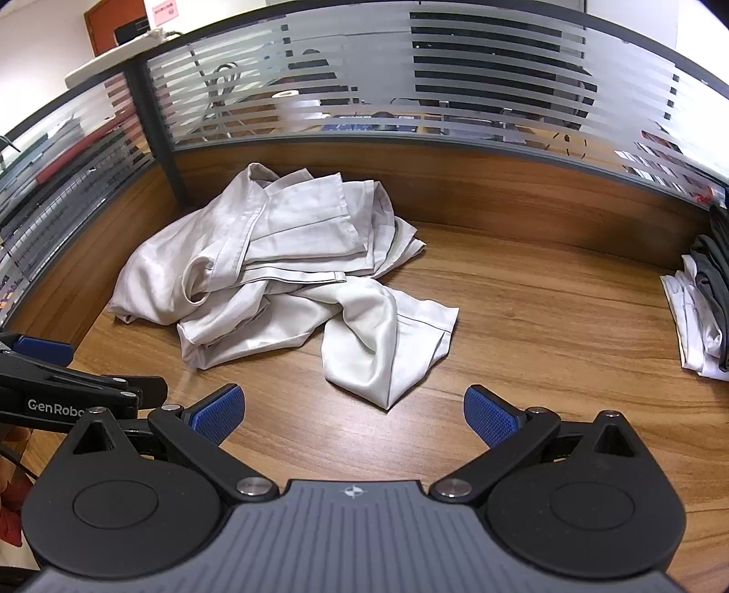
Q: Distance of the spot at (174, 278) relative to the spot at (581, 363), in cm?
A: 53.0 cm
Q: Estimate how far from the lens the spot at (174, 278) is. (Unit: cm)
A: 42.4 cm
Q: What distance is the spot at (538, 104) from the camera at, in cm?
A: 34.5 cm
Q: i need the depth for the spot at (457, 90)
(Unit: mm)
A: 373 mm
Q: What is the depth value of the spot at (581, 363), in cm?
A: 33.6 cm
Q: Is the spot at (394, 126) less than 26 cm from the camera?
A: Nope
